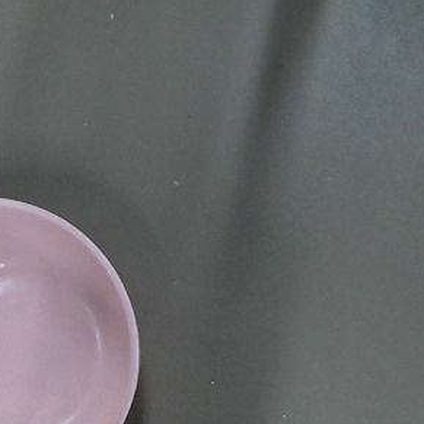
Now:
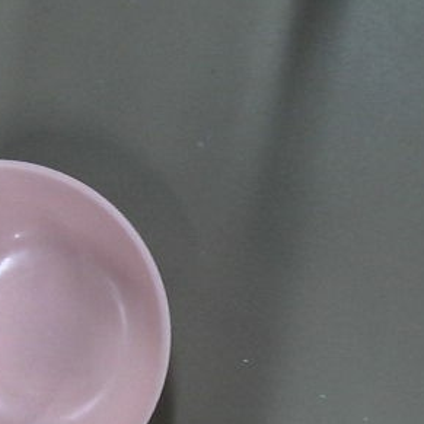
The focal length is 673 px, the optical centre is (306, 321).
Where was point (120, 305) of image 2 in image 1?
[97, 330]
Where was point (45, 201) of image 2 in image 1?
[28, 235]
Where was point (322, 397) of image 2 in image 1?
[284, 418]
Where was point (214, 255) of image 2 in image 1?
[186, 285]
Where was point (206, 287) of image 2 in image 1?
[177, 315]
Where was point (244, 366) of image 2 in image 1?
[211, 388]
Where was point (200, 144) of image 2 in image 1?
[174, 183]
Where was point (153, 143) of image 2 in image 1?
[131, 181]
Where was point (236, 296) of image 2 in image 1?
[206, 323]
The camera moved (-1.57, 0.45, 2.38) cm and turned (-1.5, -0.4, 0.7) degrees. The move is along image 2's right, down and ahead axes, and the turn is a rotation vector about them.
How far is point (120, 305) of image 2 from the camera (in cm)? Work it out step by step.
Match in image 1: (97, 330)
Lens distortion: small
Without the rotation = (97, 330) rotated by (1.5, 0.4, -0.7) degrees = (102, 315)
Parallax in x = 102 − 120 = -18 px
Pixels from centre = 102 − 306 = -204 px
Depth = (focal length × move right − pixels from centre × move ahead) ÷ parallax = (673 × (-1.57) − (-204) × 2.38) ÷ (-18) = (-1056.61 − (-485.52)) ÷ (-18) = -571.09 ÷ (-18) = 31.7 cm
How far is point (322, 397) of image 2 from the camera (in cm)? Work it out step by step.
Match in image 1: (284, 418)
Lens distortion: small
Without the rotation = (284, 418) rotated by (1.5, 0.4, -0.7) degrees = (290, 400)
Parallax in x = 290 − 322 = -32 px
Pixels from centre = 290 − 306 = -16 px
Depth = (focal length × move right − pixels from centre × move ahead) ÷ parallax = (673 × (-1.57) − (-16) × 2.38) ÷ (-32) = (-1056.61 − (-38.08)) ÷ (-32) = -1018.53 ÷ (-32) = 31.8 cm
